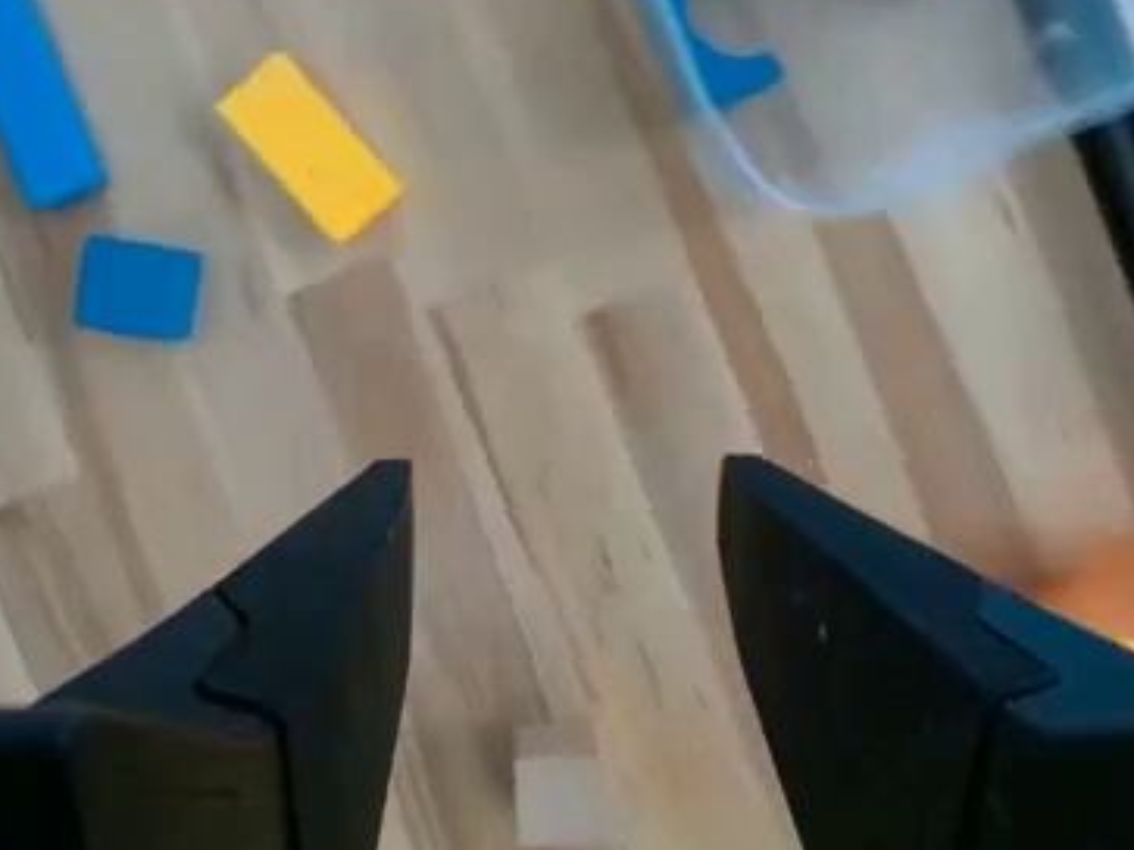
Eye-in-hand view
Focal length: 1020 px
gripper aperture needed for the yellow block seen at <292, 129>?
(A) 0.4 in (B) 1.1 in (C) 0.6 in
(B) 1.1 in
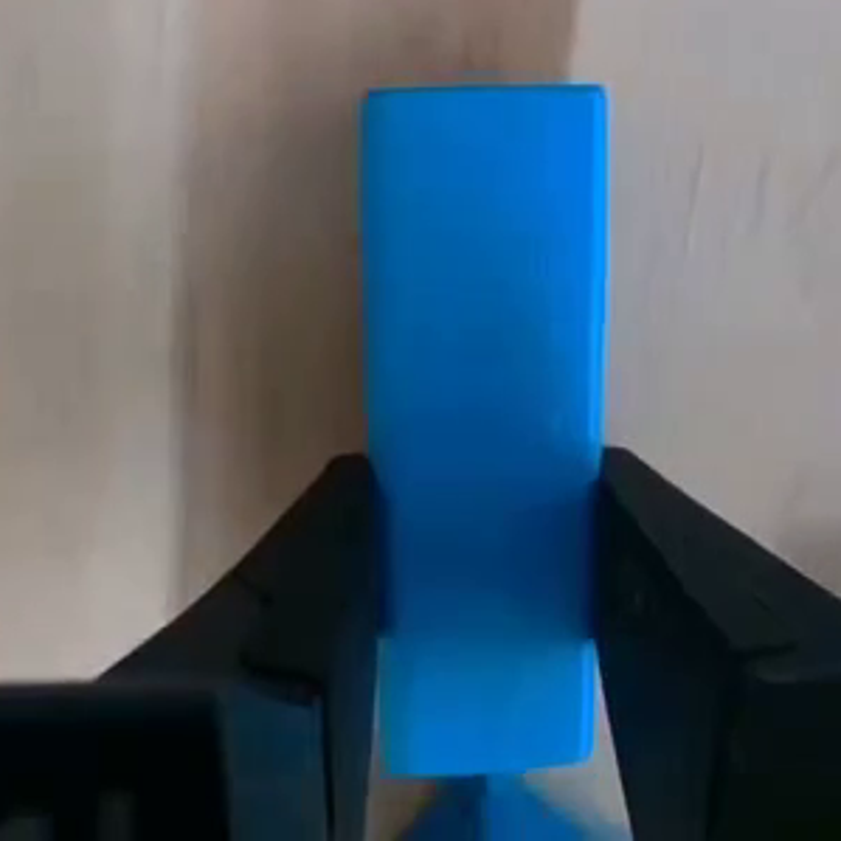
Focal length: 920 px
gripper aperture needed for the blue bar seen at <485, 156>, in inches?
0.9 in
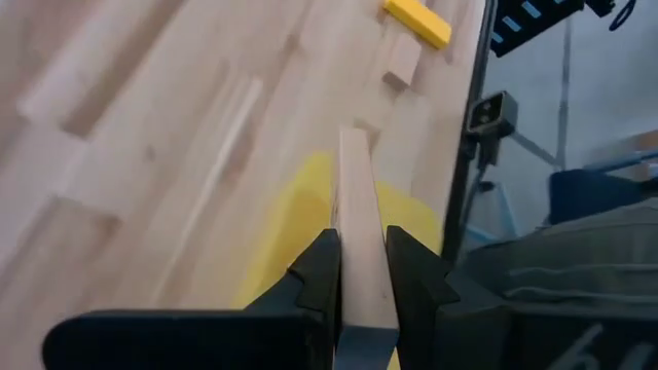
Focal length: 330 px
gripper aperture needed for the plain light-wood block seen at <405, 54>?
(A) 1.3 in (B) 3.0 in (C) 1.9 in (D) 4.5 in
(A) 1.3 in
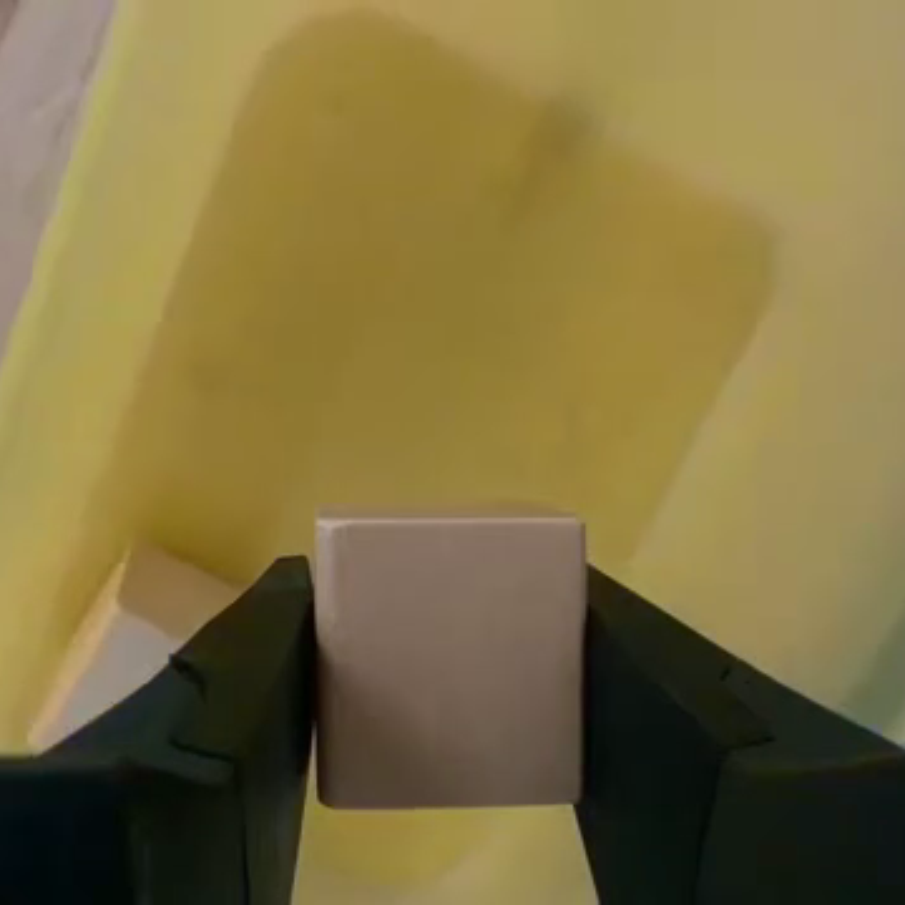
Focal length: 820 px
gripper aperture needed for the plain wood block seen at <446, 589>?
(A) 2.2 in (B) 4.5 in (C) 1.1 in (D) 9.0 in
(C) 1.1 in
